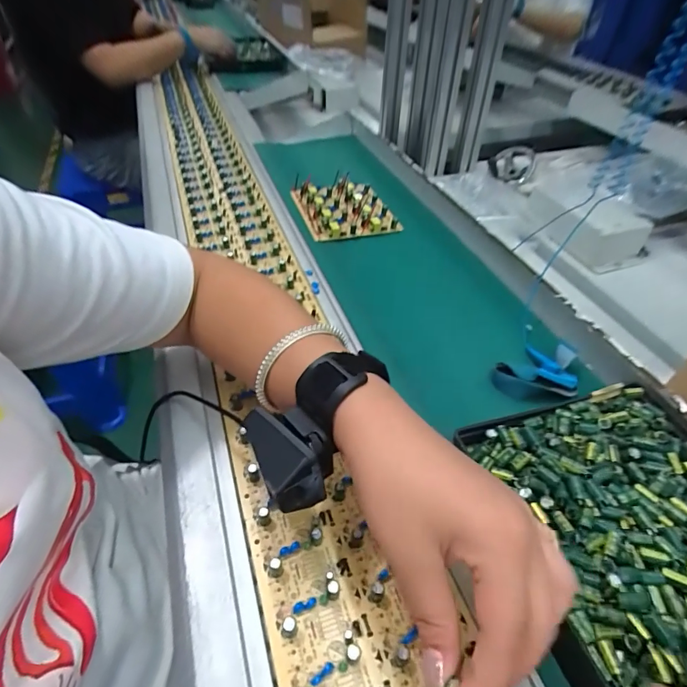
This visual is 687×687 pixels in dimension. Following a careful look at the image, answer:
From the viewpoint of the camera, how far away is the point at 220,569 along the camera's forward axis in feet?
0.887

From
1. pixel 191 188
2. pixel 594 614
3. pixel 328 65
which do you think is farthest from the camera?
pixel 328 65

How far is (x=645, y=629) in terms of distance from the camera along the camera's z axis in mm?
233

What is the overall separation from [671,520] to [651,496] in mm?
17

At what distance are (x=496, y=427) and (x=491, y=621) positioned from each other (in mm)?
151

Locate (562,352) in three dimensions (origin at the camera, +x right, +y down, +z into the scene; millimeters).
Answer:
(194, 8, 384)

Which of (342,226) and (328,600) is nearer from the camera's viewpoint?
(328,600)

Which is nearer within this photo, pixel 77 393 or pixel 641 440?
pixel 641 440

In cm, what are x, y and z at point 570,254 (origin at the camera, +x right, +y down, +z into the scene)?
(36.6, -14.4, 69.9)

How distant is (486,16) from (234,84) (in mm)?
709

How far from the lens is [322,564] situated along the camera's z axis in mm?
287

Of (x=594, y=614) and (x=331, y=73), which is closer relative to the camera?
(x=594, y=614)

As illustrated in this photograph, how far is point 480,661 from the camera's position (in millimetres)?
175

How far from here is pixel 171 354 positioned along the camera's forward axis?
0.401 m

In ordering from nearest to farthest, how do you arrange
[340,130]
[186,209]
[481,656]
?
[481,656] < [186,209] < [340,130]

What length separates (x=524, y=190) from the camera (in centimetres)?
87.4

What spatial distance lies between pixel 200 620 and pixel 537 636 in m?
0.183

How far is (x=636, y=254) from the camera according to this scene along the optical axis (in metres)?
0.731

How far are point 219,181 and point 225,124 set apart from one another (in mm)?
296

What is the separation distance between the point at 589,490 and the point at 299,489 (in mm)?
190

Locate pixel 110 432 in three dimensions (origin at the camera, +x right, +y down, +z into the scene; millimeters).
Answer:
(-240, 92, 446)

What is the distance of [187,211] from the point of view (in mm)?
613

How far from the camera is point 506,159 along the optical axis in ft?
3.108
